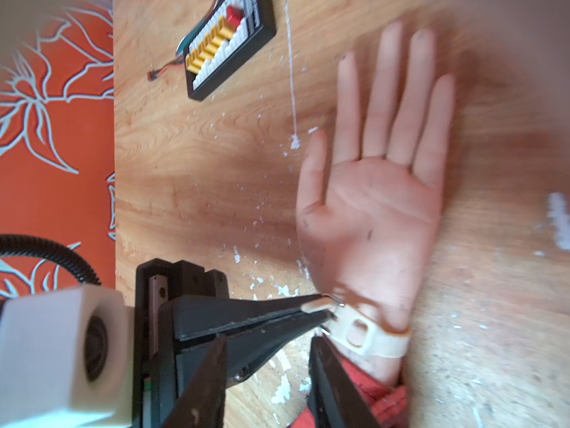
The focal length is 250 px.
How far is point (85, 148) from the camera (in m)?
0.609
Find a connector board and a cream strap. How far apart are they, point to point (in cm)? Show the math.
Connector board: at (237, 29), depth ≈ 25.7 cm
Cream strap: at (385, 344), depth ≈ 14.4 cm
Gap across the image ≈ 26.5 cm
Depth gap = 25.7 - 14.4 = 11.3 cm
Distance = √(gap across the image² + depth gap²) = √(26.5² + 11.3²) = 28.8 cm
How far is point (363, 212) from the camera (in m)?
0.156
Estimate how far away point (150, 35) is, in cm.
45.6
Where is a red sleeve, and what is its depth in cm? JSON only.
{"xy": [385, 399], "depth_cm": 14.8}
